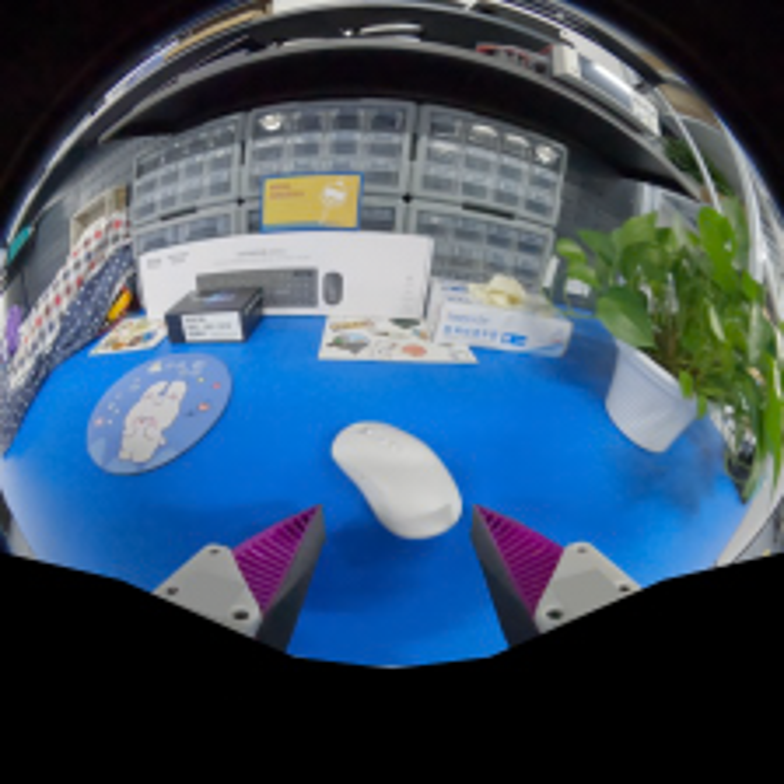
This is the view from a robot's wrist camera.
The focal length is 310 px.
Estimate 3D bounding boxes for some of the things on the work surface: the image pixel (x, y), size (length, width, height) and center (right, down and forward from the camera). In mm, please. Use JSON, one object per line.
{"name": "white computer mouse", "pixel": [400, 477], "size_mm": [109, 56, 30], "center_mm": [2, 65, 223]}

